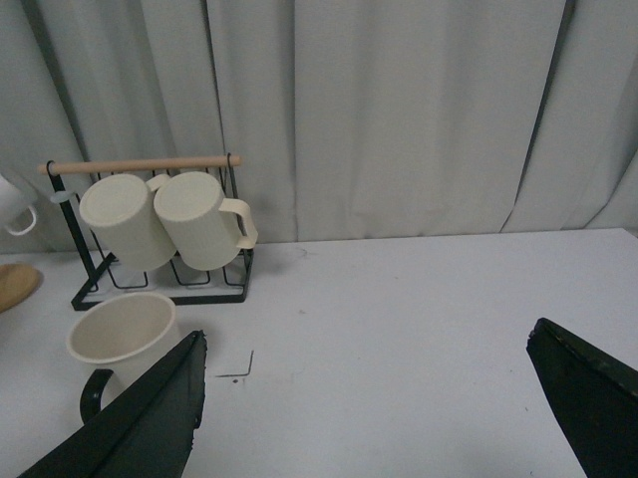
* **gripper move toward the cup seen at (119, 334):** Left: 216 mm, down: 215 mm and forward: 229 mm
